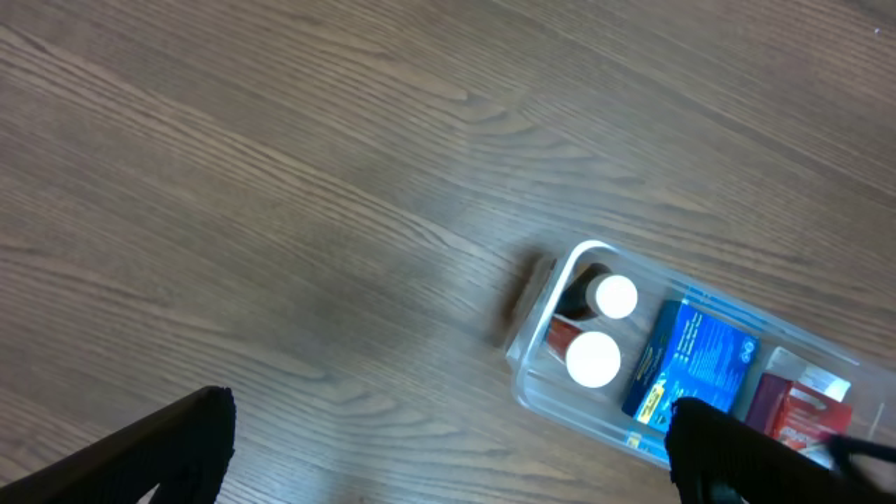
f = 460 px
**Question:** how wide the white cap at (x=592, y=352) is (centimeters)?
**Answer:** I'd put it at 3 centimeters.

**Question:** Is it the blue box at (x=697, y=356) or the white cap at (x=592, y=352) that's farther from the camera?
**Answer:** The blue box is more distant.

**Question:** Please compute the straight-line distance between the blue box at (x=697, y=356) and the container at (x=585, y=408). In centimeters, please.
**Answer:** About 11 centimeters, straight-line.

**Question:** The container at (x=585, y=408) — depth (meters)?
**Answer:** Depth: 0.42 meters.

